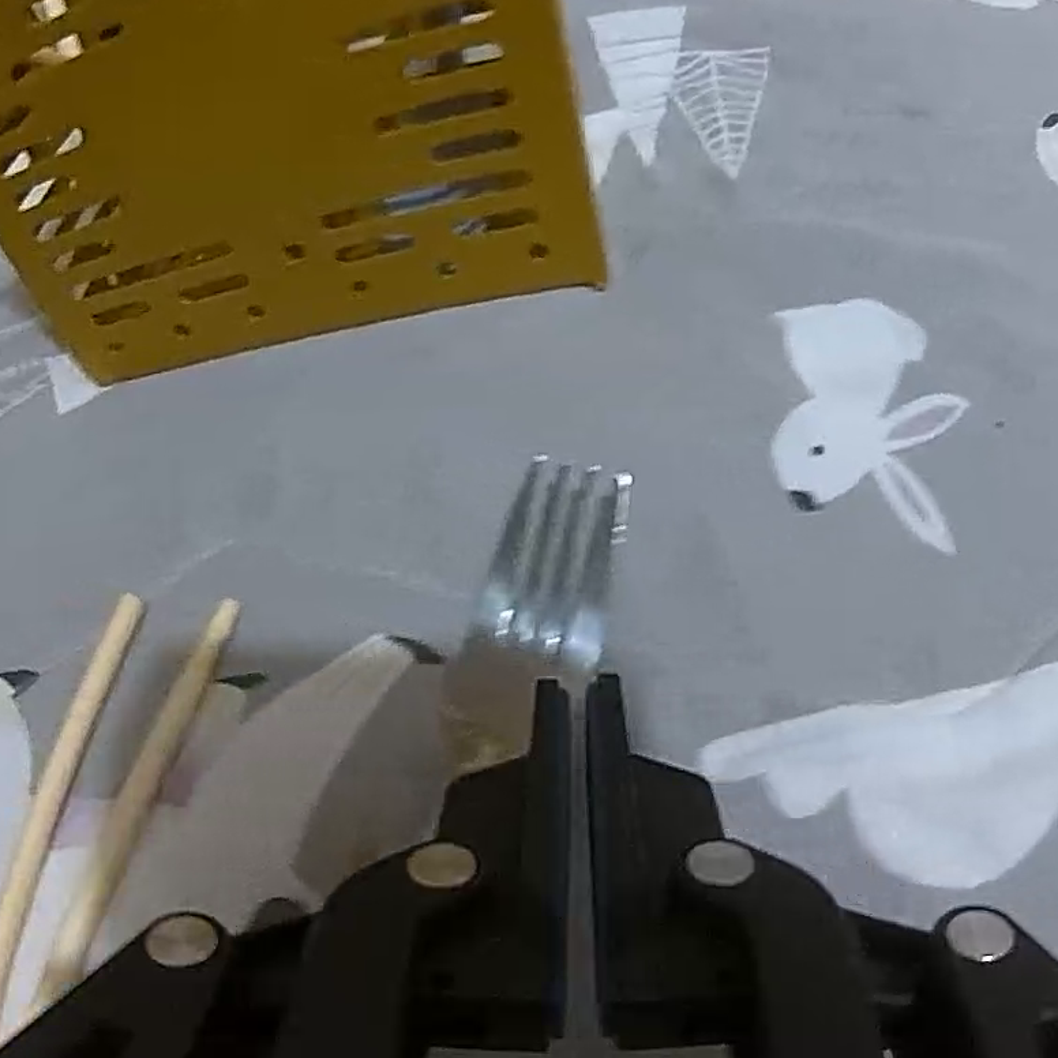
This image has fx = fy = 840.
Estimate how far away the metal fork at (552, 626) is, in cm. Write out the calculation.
Actual size ≈ 2.5 cm
Opposite edges: (477, 597), (603, 646)
Apparent size = √((603 − 477)² + (646 − 597)²) = 135 px
Depth = focal length × actual size ÷ apparent size = 840 × 2.5 ÷ 135 = 15.6 cm
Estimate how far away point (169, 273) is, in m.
0.19
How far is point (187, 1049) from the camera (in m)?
0.05
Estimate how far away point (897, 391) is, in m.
0.17
